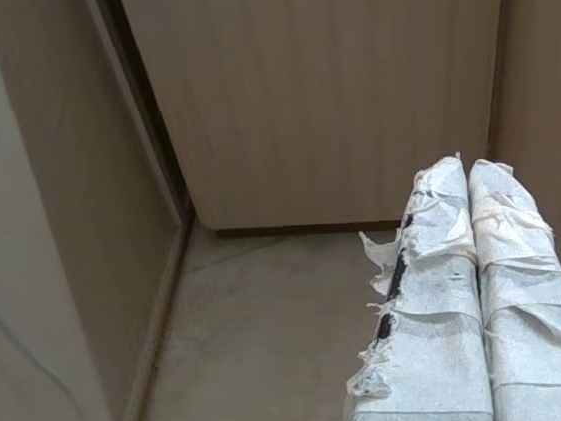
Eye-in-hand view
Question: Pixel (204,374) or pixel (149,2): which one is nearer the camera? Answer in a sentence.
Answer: Pixel (149,2) is closer.

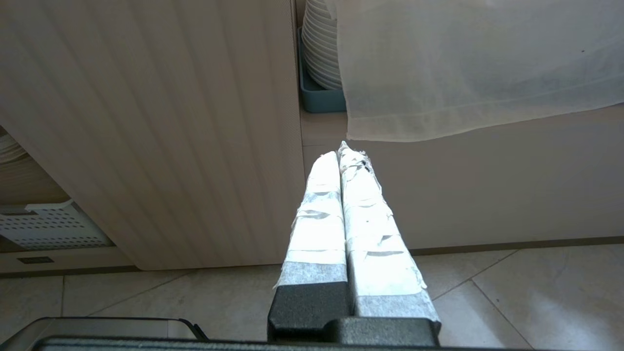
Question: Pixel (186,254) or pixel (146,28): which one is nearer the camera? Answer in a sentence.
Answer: Pixel (146,28) is closer.

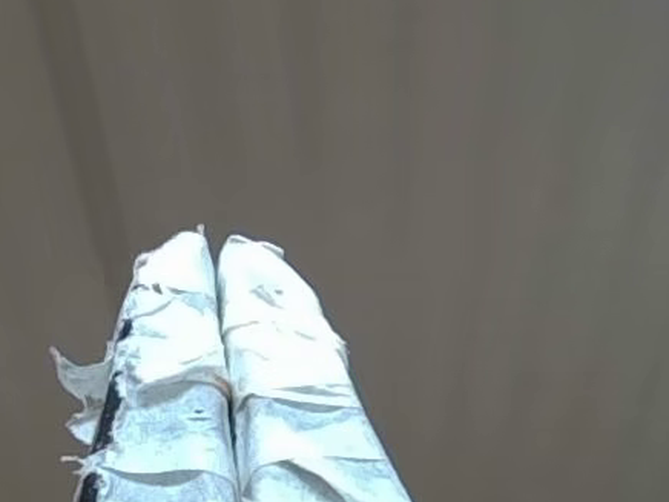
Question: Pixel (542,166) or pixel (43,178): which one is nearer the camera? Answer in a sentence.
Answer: Pixel (43,178) is closer.

